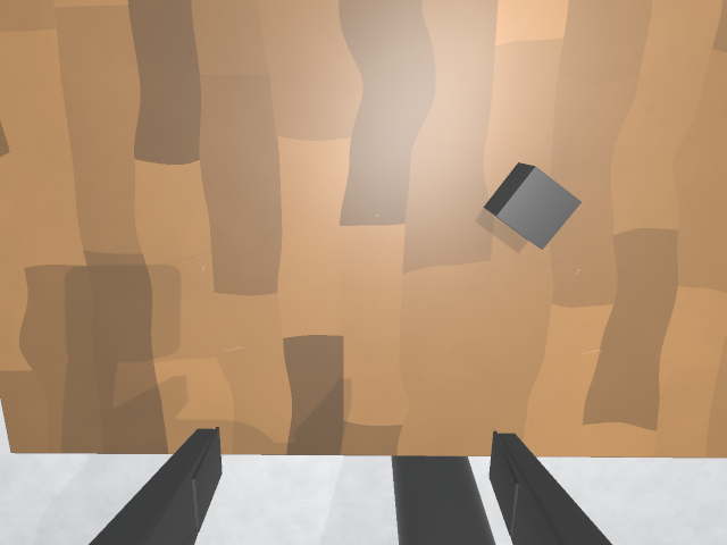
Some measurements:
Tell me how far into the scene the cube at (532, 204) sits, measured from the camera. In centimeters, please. Somewhere near 27.8 cm.
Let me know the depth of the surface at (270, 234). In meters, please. Estimated at 0.314 m.
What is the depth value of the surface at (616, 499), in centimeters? Maybe 117.3 cm.
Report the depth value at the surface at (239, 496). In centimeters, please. Somewhere near 117.0 cm.
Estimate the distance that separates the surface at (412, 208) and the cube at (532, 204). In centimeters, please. ~6.8 cm
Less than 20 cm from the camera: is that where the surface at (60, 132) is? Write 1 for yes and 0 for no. 0
